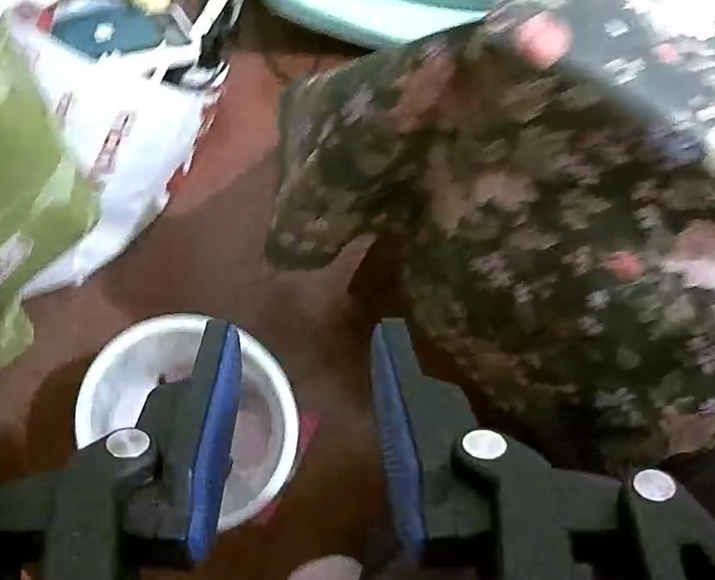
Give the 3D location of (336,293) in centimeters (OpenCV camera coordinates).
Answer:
(-2.6, 0.4, 69.4)

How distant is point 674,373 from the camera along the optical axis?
295 mm

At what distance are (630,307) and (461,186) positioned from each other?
0.121 metres

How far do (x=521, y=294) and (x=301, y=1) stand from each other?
51.7 cm

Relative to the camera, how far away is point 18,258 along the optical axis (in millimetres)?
284

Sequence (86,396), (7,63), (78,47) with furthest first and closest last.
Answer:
(78,47) > (86,396) > (7,63)

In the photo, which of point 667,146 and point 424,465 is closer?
point 424,465

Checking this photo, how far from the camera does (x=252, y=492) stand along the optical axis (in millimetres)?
464

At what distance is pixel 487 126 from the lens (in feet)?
0.903

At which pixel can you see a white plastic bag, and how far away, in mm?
(130, 154), 551 mm

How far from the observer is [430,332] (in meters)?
0.458

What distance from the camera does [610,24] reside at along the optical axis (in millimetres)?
243

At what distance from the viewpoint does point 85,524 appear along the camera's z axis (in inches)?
2.46

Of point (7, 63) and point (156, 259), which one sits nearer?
point (7, 63)

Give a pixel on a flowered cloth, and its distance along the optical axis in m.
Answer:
[630, 188], 0.263 m

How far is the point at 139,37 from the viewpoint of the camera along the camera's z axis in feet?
2.138

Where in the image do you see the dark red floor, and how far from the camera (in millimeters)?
(233, 175), 710 millimeters

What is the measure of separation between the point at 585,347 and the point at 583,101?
0.508 ft

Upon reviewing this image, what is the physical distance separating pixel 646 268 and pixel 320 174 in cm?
21.3

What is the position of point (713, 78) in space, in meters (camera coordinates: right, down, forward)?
(0.206, -0.109, 0.260)

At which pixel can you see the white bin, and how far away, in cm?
(110, 385), 47.0 cm
